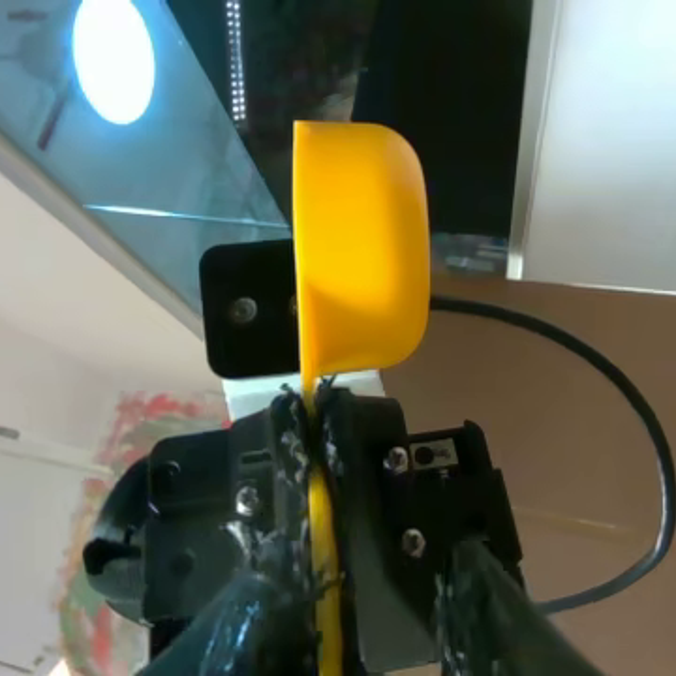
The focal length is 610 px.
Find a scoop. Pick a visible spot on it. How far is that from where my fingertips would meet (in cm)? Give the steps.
Where the fingertips would meet: at (376, 561), depth ≈ 9.5 cm
Scoop: at (361, 233), depth ≈ 12.4 cm
Forward = object depth - fingertip depth = 12.4 - 9.5 = 2.9 cm
Right of the fingertips ≈ -0.3 cm
Down from the fingertips ≈ -5.6 cm
Straight-line distance = √(forward² + right² + down²) = √(2.9² + (-0.3)² + (-5.6)²) = 6.3 cm
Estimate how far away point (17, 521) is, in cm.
249.7
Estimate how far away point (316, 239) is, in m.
0.12
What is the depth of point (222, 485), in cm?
16.6
